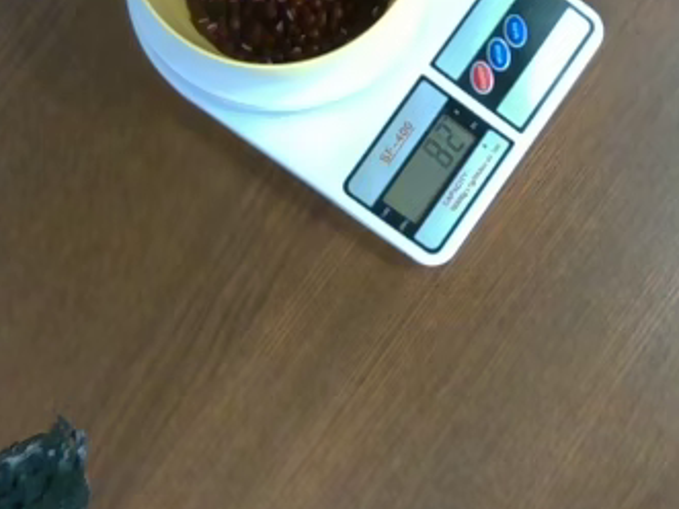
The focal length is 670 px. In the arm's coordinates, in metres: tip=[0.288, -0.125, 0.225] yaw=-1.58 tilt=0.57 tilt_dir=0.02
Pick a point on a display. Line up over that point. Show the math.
Display: at (433, 165)
Where the gripper would land: (411, 365)
Error right in the picture ≈ 0.011 m
Error up in the picture ≈ 0.095 m
Picture right, in the arm's axes = (cos(yaw), sin(yaw)) = (cos(-1.58), sin(-1.58)) = (-0.009, -1.000)
Picture up, in the arm's axes = (-sin(yaw), cos(yaw)) = (1.000, -0.009)
Move = error right × picture right + error up × picture up = 0.011 × (-0.009, -1.000) + 0.095 × (1.000, -0.009) = (0.095, -0.012) m
Goal = tip + move = (0.288, -0.125) + (0.095, -0.012) = (0.383, -0.137) m
Length of the move = √(0.095² + (-0.012)²) = 0.096 m
Lined up before moving (within 0.02 m)? 0.096 ≥ 0.02, so no
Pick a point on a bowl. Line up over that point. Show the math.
Bowl: at (273, 87)
Where the gripper would land: (411, 365)
Error right in the picture ≈ -0.059 m
Error up in the picture ≈ 0.120 m
Picture right, in the arm's axes = (cos(yaw), sin(yaw)) = (cos(-1.58), sin(-1.58)) = (-0.009, -1.000)
Picture up, in the arm's axes = (-sin(yaw), cos(yaw)) = (1.000, -0.009)
Move = error right × picture right + error up × picture up = -0.059 × (-0.009, -1.000) + 0.120 × (1.000, -0.009) = (0.121, 0.058) m
Goal = tip + move = (0.288, -0.125) + (0.121, 0.058) = (0.409, -0.067) m
Length of the move = √(0.121² + 0.058²) = 0.134 m
Lined up before moving (within 0.02 m)? 0.134 ≥ 0.02, so no
